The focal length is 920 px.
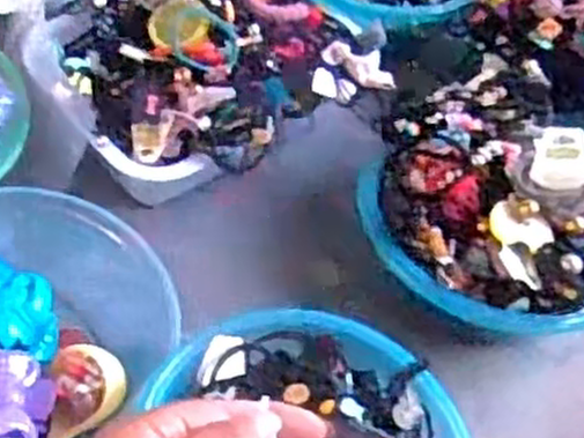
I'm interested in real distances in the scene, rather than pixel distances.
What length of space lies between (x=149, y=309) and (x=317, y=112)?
234 millimetres

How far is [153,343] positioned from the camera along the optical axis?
674 millimetres

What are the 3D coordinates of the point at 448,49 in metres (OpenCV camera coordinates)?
(0.141, -0.156, 0.879)

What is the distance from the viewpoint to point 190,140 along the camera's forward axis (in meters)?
0.750

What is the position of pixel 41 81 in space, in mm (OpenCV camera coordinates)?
(-215, -118, 772)

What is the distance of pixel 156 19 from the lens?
0.770 m

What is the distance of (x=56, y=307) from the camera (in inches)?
28.02

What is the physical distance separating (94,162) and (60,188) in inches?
1.45

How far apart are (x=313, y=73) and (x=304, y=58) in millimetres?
16

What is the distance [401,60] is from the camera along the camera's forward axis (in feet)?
2.849

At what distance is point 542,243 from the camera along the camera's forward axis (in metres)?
0.733

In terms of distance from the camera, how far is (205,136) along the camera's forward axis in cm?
75.2

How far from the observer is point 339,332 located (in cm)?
66.3

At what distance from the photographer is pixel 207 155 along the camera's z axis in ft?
2.481

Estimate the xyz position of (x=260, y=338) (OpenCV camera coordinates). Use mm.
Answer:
(-23, 86, 661)

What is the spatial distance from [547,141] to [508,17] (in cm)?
17.3

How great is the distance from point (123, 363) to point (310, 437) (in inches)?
13.78

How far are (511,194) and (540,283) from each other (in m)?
0.080
